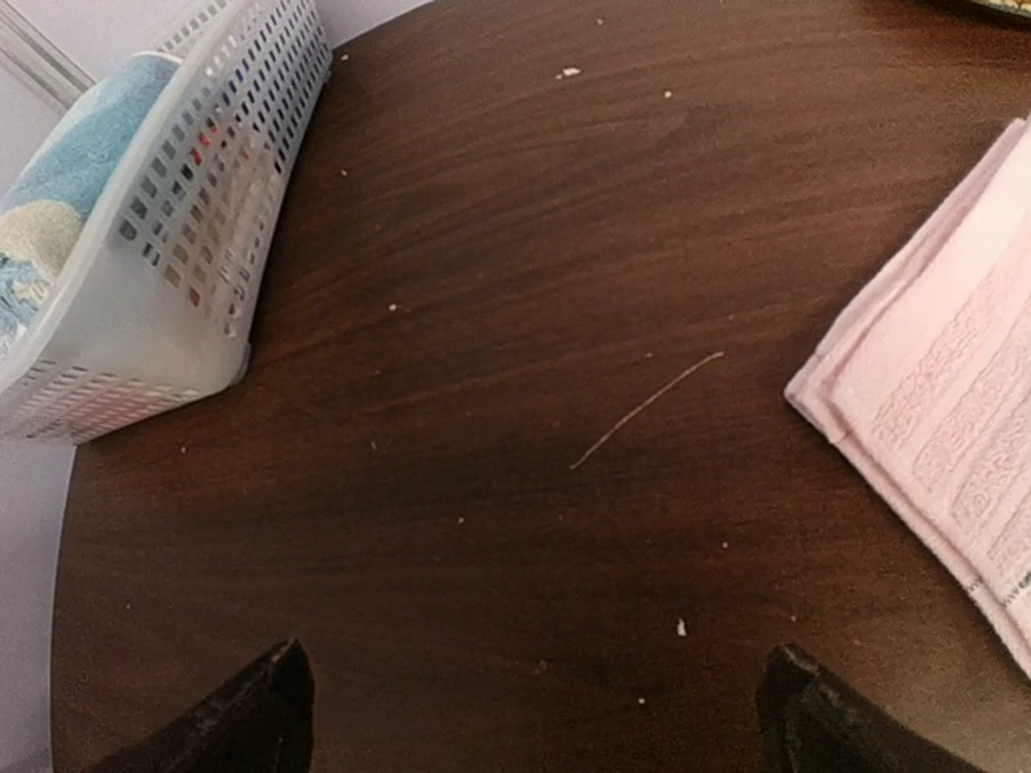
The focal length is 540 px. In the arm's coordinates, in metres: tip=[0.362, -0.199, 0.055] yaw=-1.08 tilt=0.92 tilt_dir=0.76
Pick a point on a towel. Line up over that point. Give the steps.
Towel: pixel (914, 385)
Going straight down, the gripper lands at: (590, 672)
Error right in the image ≈ 0.096 m
Error up in the image ≈ 0.065 m
Image right, in the arm's axes = (cos(yaw), sin(yaw)) = (cos(-1.08), sin(-1.08)) = (0.471, -0.882)
Image up, in the arm's axes = (-sin(yaw), cos(yaw)) = (0.882, 0.471)
Move = error right × image right + error up × image up = 0.096 × (0.471, -0.882) + 0.065 × (0.882, 0.471) = (0.103, -0.054) m
New position = tip + move = (0.362, -0.199) + (0.103, -0.054) = (0.465, -0.253) m
Length of the move = √(0.103² + (-0.054)²) = 0.116 m
Already lined up (within 0.02 m)? 0.116 ≥ 0.02, so no
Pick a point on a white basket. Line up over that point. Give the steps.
White basket: pixel (140, 330)
Going straight down, the gripper lands at: (590, 672)
Error right in the image ≈ -0.141 m
Error up in the image ≈ 0.098 m
Image right, in the arm's axes = (cos(yaw), sin(yaw)) = (cos(-1.08), sin(-1.08)) = (0.471, -0.882)
Image up, in the arm's axes = (-sin(yaw), cos(yaw)) = (0.882, 0.471)
Move = error right × image right + error up × image up = -0.141 × (0.471, -0.882) + 0.098 × (0.882, 0.471) = (0.020, 0.171) m
New position = tip + move = (0.362, -0.199) + (0.020, 0.171) = (0.382, -0.028) m
Length of the move = √(0.020² + 0.171²) = 0.172 m
Already lined up (within 0.02 m)? 0.172 ≥ 0.02, so no
